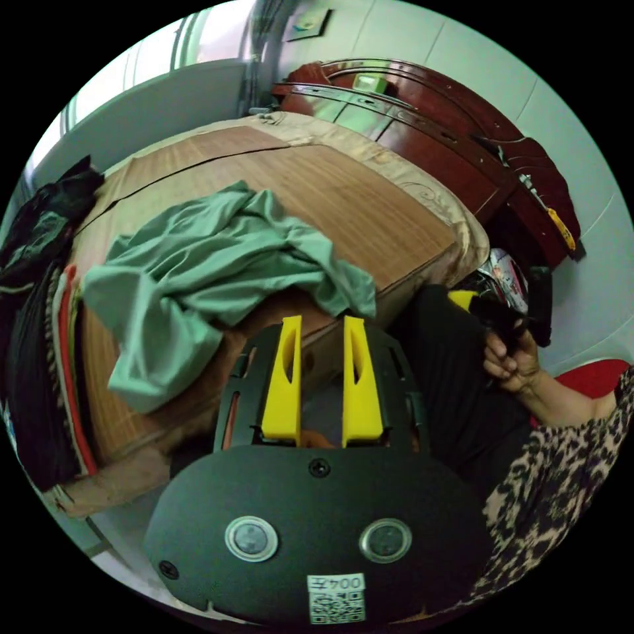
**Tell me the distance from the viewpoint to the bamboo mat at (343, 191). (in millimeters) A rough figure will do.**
The camera is 492 mm from the bamboo mat at (343, 191).

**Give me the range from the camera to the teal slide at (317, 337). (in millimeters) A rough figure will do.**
I can't see the teal slide here.

